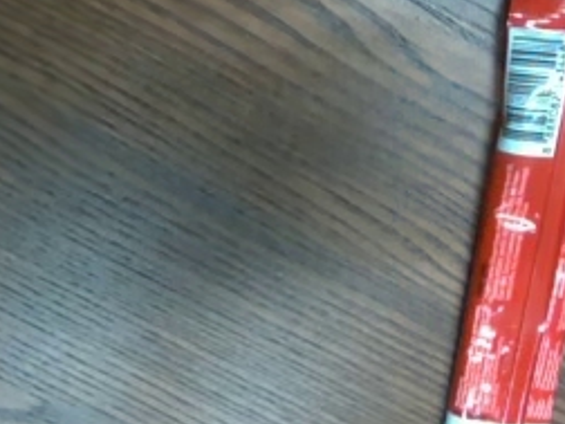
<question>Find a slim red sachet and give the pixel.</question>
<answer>[534, 245]</answer>
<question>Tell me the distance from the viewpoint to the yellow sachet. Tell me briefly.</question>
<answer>I can't find the yellow sachet in this picture.</answer>
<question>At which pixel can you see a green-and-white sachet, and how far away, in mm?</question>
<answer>I can't tell, because I don't see any green-and-white sachet.</answer>
